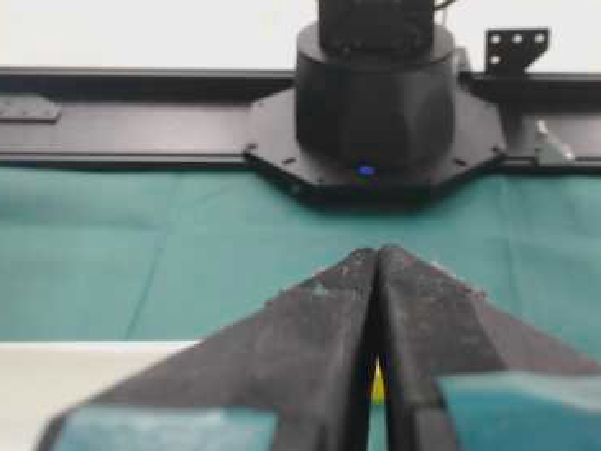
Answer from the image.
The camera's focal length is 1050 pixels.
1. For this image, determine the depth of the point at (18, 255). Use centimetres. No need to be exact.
73 cm, roughly.
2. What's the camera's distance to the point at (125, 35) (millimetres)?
3123 mm or so.
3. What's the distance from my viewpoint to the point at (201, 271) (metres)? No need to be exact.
About 0.70 m from the camera.
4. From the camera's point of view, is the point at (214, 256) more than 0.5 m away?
yep
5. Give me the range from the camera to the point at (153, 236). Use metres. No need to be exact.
Around 0.74 m.
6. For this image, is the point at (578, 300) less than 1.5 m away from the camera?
yep
